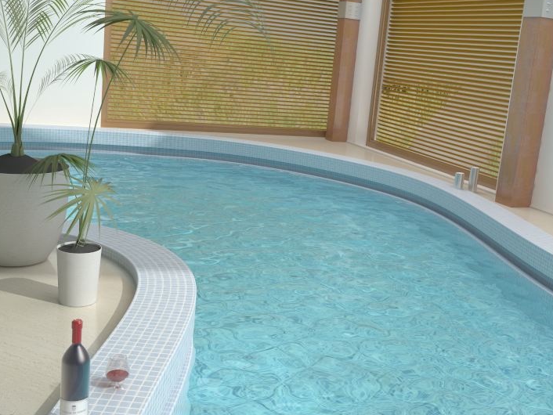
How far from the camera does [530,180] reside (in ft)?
26.4

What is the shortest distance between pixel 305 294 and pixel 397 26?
7.81 meters

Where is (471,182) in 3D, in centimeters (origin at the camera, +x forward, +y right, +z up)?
(874, 250, 32)

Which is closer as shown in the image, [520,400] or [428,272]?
[520,400]

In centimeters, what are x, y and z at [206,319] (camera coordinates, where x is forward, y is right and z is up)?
(470, -47, -75)

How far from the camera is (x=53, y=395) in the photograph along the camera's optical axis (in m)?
3.10

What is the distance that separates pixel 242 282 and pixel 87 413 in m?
2.85

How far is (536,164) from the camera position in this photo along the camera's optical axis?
26.3 ft

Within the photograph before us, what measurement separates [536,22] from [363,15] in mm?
4820

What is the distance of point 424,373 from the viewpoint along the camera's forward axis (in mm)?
4157

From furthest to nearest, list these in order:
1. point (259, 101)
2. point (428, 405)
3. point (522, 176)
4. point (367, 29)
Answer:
1. point (259, 101)
2. point (367, 29)
3. point (522, 176)
4. point (428, 405)

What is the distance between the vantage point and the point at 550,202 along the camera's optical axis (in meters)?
7.83

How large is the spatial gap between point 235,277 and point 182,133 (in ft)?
21.5

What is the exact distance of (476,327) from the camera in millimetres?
4937

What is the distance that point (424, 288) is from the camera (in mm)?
5695

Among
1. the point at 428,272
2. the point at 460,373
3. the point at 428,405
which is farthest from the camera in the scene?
the point at 428,272

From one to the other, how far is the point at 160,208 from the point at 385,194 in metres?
3.33

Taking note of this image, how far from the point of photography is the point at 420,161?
10774mm

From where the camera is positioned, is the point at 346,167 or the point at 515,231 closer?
the point at 515,231

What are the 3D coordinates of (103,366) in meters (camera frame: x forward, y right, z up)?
(3.22, -0.78, -0.72)

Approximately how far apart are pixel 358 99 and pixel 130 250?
8006mm

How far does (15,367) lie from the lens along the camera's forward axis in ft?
10.9
